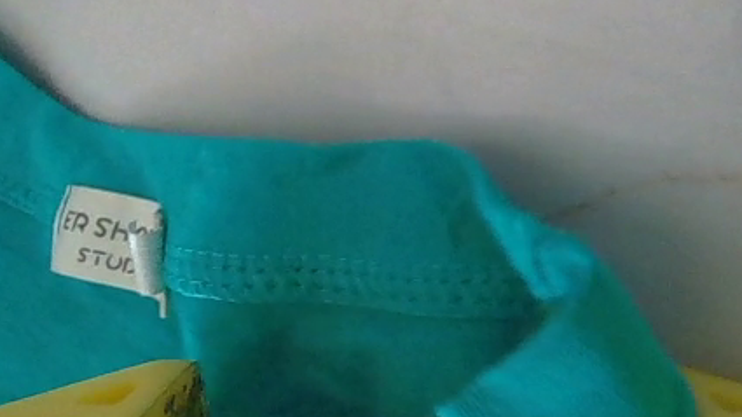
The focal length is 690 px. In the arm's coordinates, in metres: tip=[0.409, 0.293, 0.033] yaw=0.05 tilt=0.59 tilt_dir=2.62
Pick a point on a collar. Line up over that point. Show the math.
Collar: pixel (357, 276)
Going straight down, the gripper lands at: (421, 395)
Offset right in the image ≈ -0.010 m
Offset up in the image ≈ 0.016 m
Image right, in the arm's axes = (cos(yaw), sin(yaw)) = (cos(0.05), sin(0.05)) = (0.999, 0.050)
Image up, in the arm's axes = (-sin(yaw), cos(yaw)) = (-0.050, 0.999)
Move = offset right × image right + offset up × image up = -0.010 × (0.999, 0.050) + 0.016 × (-0.050, 0.999) = (-0.011, 0.015) m
Goal = tip + move = (0.409, 0.293) + (-0.011, 0.015) = (0.398, 0.308) m
Length of the move = √((-0.011)² + 0.015²) = 0.019 m
Lined up to begin with (within 0.02 m)? 0.019 < 0.02, so yes
